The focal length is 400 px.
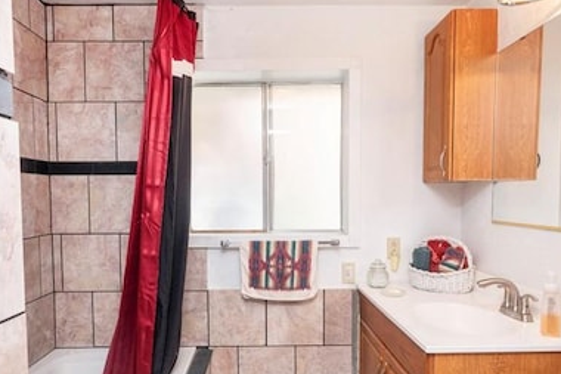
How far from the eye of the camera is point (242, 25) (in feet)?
7.15

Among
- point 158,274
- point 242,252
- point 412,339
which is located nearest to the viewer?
point 412,339

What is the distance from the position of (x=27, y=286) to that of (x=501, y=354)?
200cm

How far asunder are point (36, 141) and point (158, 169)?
0.76 meters

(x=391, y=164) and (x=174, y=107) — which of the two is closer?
(x=174, y=107)

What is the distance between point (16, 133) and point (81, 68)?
1.77 metres

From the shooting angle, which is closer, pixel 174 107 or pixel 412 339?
pixel 412 339

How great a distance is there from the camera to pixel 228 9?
2.18 metres

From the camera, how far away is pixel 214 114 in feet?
7.63

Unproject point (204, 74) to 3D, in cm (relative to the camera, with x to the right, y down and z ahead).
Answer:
(-42, -59, 223)

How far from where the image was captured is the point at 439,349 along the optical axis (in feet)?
4.09

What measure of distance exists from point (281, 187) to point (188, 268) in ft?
2.32

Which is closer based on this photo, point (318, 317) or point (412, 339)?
point (412, 339)

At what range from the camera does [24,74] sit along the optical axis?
1.92m

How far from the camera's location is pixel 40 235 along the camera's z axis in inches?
77.8

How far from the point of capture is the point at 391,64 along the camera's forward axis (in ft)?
7.24

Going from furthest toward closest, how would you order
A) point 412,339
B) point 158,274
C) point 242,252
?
point 242,252, point 158,274, point 412,339

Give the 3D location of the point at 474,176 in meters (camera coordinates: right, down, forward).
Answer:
(0.88, -0.03, 1.86)

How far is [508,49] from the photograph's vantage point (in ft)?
5.97

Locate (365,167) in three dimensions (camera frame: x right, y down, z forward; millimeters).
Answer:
(450, -89, 2183)

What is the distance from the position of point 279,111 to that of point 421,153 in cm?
81

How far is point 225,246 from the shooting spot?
2100 mm

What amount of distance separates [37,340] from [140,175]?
3.43 feet
